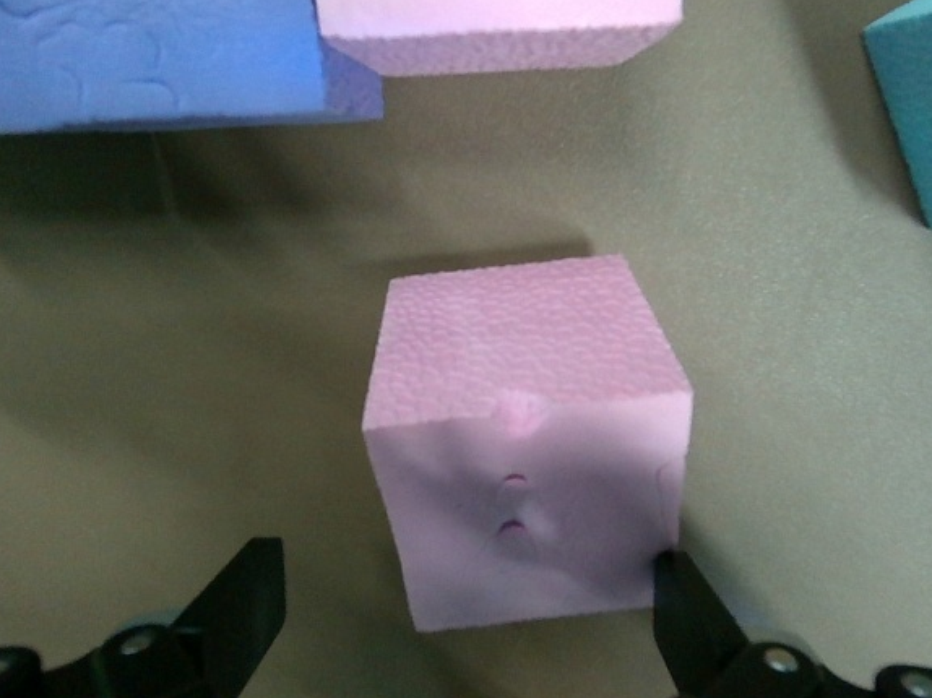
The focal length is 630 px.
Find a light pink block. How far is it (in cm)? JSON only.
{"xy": [416, 7], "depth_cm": 10.1}
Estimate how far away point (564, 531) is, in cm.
13.3
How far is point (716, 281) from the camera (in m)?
0.177
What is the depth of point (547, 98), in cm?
16.1
